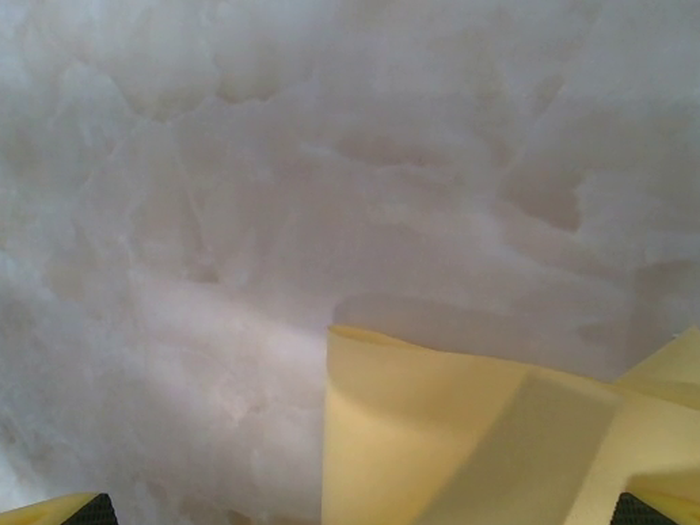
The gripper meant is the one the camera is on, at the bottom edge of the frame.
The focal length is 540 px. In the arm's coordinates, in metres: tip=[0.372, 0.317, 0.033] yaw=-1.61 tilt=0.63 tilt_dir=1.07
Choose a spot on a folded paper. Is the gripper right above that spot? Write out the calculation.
Folded paper: at (474, 448)
Going straight down, the gripper lands at: (417, 478)
Gap right in the picture ≈ 0.012 m
Gap up in the picture ≈ 0.009 m
Picture right, in the arm's axes = (cos(yaw), sin(yaw)) = (cos(-1.61), sin(-1.61)) = (-0.039, -0.999)
Picture up, in the arm's axes = (-sin(yaw), cos(yaw)) = (0.999, -0.039)
Move = gap right * picture right + gap up * picture up = 0.012 * (-0.039, -0.999) + 0.009 * (0.999, -0.039) = (0.009, -0.012) m
Target = tip + move = (0.372, 0.317) + (0.009, -0.012) = (0.381, 0.305) m
Distance to move = sqrt(0.009^2 + (-0.012)^2) = 0.015 m
Lined up (within 0.02 m)? 0.015 < 0.02, so yes
